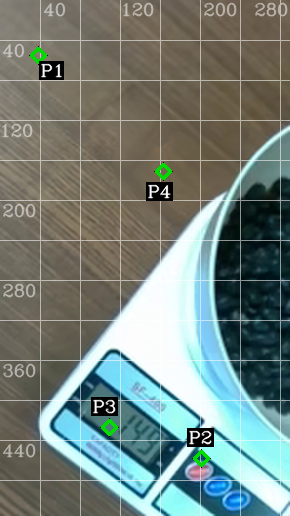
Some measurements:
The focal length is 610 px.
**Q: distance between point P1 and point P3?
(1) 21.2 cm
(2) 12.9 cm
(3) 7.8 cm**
1

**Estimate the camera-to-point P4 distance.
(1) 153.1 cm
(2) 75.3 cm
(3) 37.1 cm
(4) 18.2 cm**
3

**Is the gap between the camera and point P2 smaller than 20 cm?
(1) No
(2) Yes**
1

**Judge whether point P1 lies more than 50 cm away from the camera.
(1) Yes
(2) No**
2

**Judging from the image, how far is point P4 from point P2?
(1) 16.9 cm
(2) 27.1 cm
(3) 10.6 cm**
1

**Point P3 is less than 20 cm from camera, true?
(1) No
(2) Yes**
1

